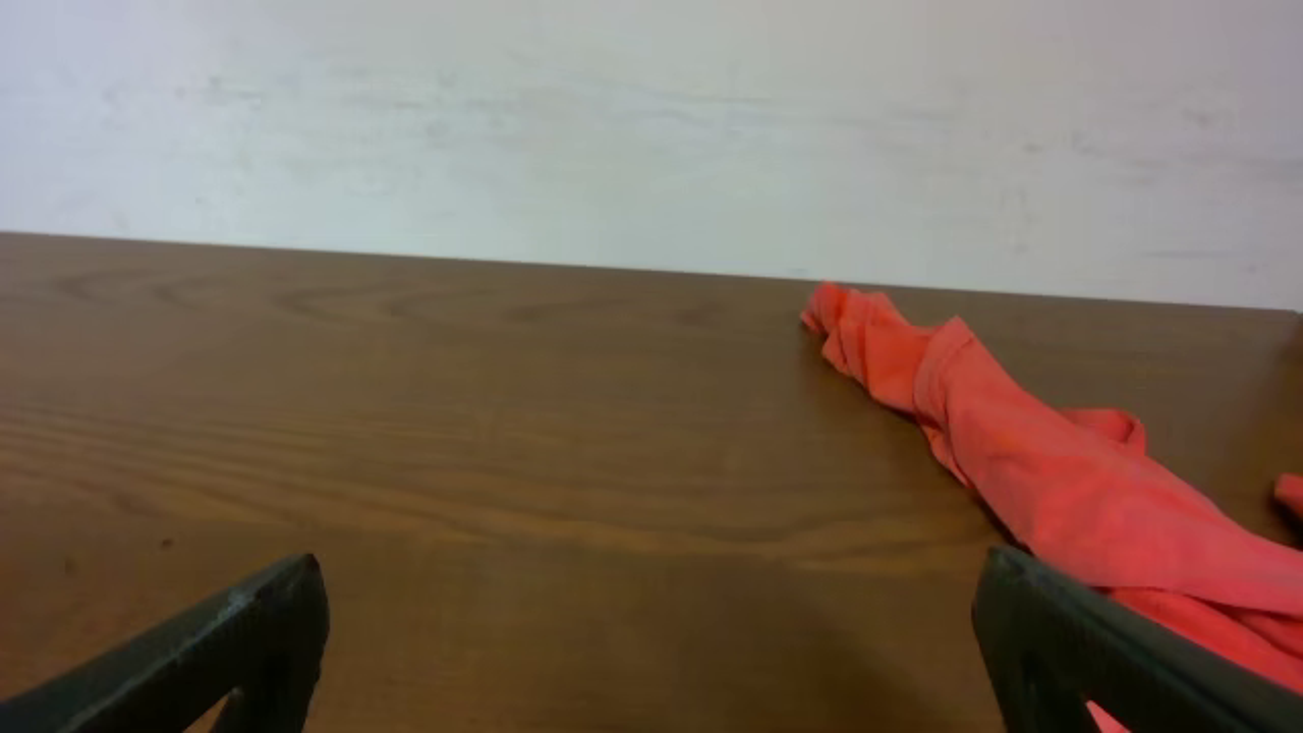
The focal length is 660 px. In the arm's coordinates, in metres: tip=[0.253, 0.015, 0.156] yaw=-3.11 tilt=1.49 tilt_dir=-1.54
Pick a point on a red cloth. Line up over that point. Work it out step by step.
Red cloth: at (1092, 505)
Going straight down, the gripper lands: below the image
Error right in the image ≈ 0.202 m
Error up in the image ≈ 0.162 m
Image right, in the arm's axes = (cos(yaw), sin(yaw)) = (cos(-3.11), sin(-3.11)) = (-1.000, -0.032)
Image up, in the arm's axes = (-sin(yaw), cos(yaw)) = (0.032, -1.000)
Move = error right * image right + error up * image up = 0.202 * (-1.000, -0.032) + 0.162 * (0.032, -1.000) = (-0.197, -0.168) m
Goal = tip + move = (0.253, 0.015) + (-0.197, -0.168) = (0.056, -0.153) m
Distance to move = sqrt((-0.197)^2 + (-0.168)^2) = 0.259 m
Lined up before moving (within 0.02 m)? 0.259 >= 0.02, so no
